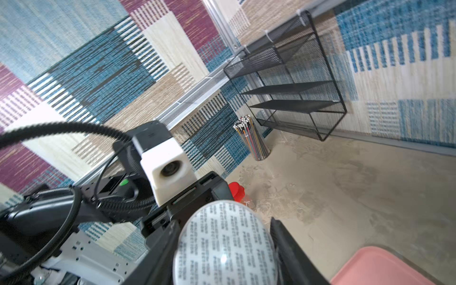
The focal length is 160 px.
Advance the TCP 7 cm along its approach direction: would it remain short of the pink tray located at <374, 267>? Yes.
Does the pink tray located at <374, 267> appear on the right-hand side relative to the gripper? Yes.
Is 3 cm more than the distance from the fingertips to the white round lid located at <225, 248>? Yes.
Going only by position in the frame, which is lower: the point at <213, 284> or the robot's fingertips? The point at <213, 284>.
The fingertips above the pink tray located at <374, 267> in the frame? Yes.
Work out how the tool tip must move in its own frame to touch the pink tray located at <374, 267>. 27.2 cm right, 23.6 cm down, 10.5 cm forward.
